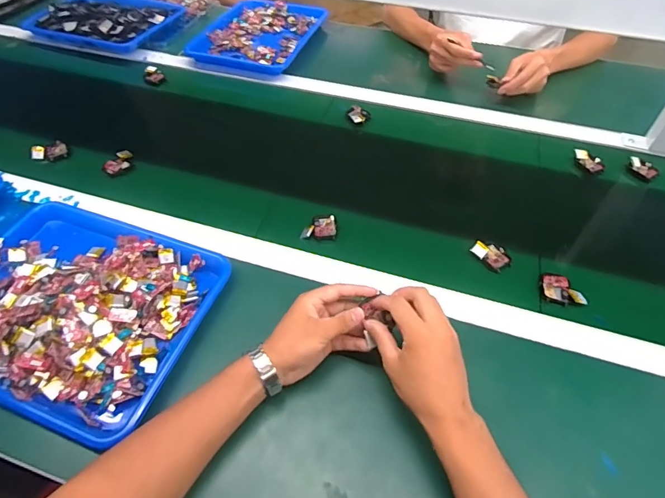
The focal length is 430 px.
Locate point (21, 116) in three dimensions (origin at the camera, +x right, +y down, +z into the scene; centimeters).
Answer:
(-88.4, -38.2, 118.7)

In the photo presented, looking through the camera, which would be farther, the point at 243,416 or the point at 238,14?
the point at 238,14

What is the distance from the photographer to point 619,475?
0.446 metres

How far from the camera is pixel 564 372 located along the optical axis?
50.5 cm

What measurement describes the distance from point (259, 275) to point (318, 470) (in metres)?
0.245

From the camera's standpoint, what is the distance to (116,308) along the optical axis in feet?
1.727

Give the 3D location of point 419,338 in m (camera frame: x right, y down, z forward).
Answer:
(0.084, 0.083, 0.420)

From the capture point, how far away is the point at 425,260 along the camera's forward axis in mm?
617

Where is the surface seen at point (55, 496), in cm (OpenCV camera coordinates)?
(-23.3, 20.6, 38.7)

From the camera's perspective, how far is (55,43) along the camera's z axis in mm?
938

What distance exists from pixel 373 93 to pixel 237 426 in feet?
2.037

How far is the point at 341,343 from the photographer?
50.7 centimetres

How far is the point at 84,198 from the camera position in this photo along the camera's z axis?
675 millimetres

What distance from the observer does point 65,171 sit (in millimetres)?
741

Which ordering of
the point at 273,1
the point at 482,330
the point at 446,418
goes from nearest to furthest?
the point at 446,418
the point at 482,330
the point at 273,1

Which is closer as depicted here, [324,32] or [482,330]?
[482,330]

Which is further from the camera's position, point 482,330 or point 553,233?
point 553,233

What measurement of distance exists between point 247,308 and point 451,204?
2.049ft

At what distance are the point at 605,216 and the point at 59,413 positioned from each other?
38.10 inches

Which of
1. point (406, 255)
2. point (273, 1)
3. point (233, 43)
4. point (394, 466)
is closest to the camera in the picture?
point (394, 466)

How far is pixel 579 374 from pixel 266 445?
1.164 feet

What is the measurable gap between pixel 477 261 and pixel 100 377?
0.486m

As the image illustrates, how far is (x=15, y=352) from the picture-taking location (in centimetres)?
49.7
